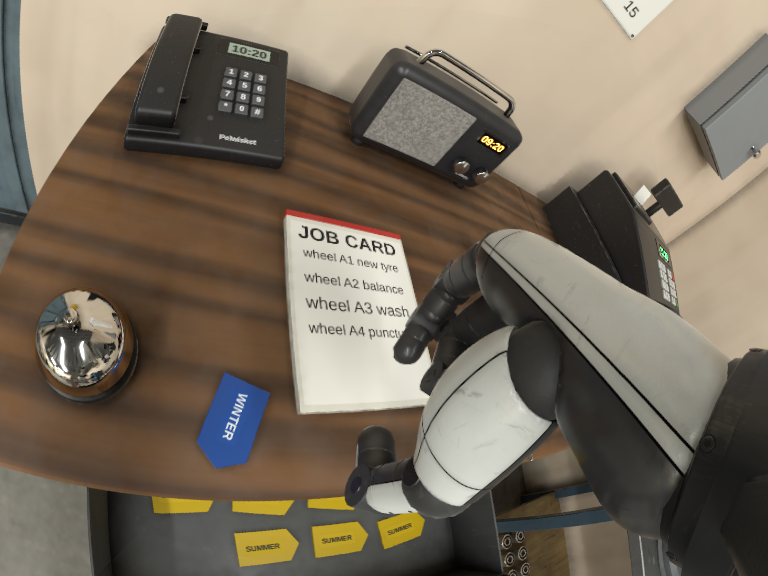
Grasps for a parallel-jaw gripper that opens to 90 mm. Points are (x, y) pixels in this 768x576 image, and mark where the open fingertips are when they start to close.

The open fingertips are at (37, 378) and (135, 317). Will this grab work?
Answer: Yes

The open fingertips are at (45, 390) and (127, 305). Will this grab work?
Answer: Yes

